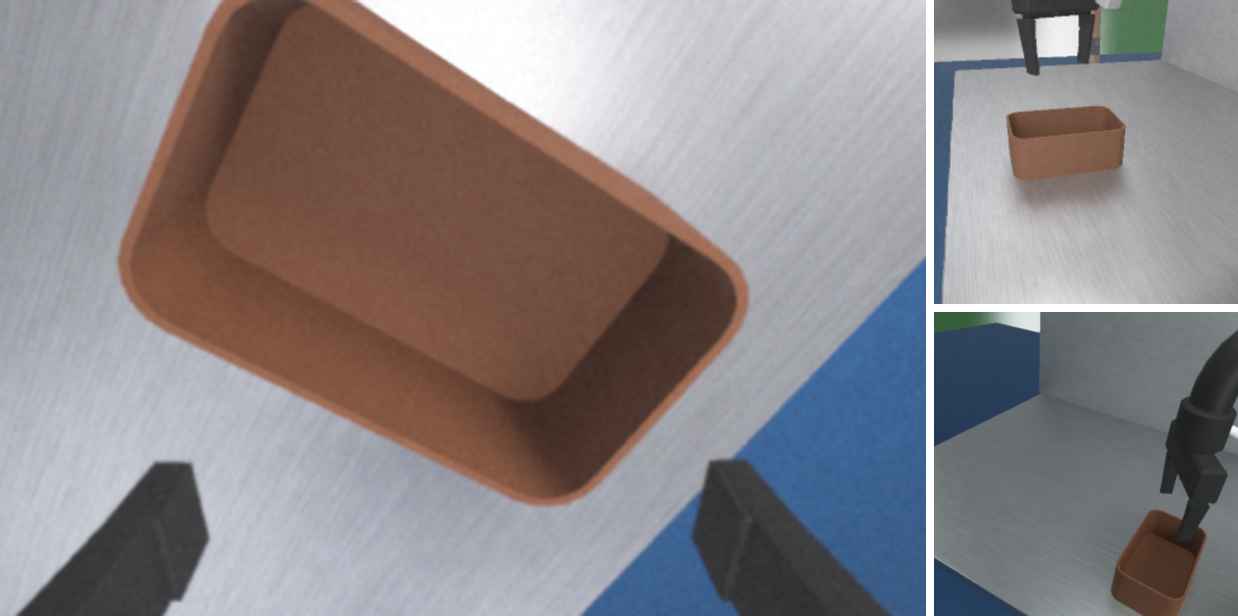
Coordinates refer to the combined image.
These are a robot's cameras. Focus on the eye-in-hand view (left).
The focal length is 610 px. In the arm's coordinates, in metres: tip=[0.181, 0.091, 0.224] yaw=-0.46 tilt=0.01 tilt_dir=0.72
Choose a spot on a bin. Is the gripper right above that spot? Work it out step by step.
Bin: at (419, 251)
Going straight down, the gripper lands at: (446, 245)
Offset right in the picture ~ -0.013 m
Offset up in the picture ~ -0.002 m
Picture right, in the arm's axes = (cos(yaw), sin(yaw)) = (cos(-0.46), sin(-0.46)) = (0.896, -0.444)
Picture up, in the arm's axes = (-sin(yaw), cos(yaw)) = (0.444, 0.896)
Move = offset right * picture right + offset up * picture up = -0.013 * (0.896, -0.444) + (-0.002) * (0.444, 0.896) = (-0.013, 0.004) m
Target = tip + move = (0.181, 0.091) + (-0.013, 0.004) = (0.168, 0.095) m
Length of the move = sqrt((-0.013)**2 + 0.004**2) = 0.014 m
Lined up (within 0.02 m)? 0.014 < 0.02, so yes
